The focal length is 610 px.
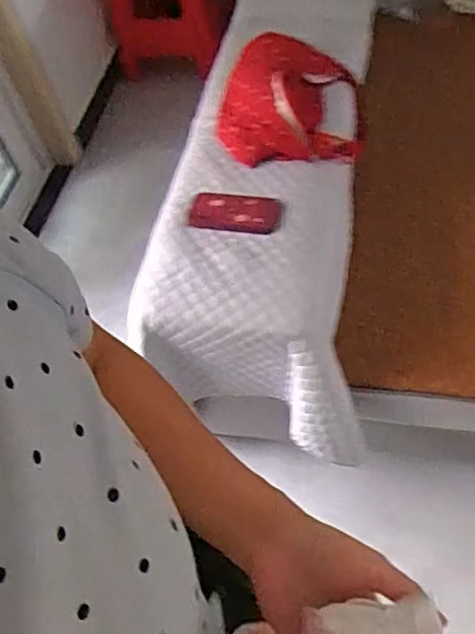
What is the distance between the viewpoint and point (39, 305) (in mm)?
280

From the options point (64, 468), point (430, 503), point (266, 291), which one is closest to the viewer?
point (64, 468)

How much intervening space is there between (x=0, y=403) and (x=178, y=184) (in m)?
0.964

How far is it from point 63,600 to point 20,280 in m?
0.130

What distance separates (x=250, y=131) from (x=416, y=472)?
79.1 centimetres

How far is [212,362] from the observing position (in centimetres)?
109.0

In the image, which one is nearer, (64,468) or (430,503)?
(64,468)

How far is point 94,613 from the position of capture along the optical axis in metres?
0.242

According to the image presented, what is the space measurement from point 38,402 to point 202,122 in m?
1.126

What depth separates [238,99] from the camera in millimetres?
1158

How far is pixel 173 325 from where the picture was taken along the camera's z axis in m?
1.023

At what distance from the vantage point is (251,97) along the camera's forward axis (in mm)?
1143

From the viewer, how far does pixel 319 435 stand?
3.524 ft

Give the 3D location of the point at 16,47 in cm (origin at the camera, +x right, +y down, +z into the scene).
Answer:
(-60.1, -73.7, 166.2)

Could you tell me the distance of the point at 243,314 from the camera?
0.977 m

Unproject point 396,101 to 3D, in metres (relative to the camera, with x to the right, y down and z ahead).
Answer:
(0.380, -0.515, 1.427)

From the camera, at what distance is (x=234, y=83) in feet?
3.836

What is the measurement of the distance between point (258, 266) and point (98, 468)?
0.777 meters

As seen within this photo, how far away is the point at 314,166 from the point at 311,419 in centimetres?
46.4

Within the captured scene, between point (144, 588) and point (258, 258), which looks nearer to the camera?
point (144, 588)

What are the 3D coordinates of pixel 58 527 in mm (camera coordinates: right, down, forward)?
(-68, 80, 242)

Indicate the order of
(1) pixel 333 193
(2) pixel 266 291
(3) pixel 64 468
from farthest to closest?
(1) pixel 333 193 → (2) pixel 266 291 → (3) pixel 64 468
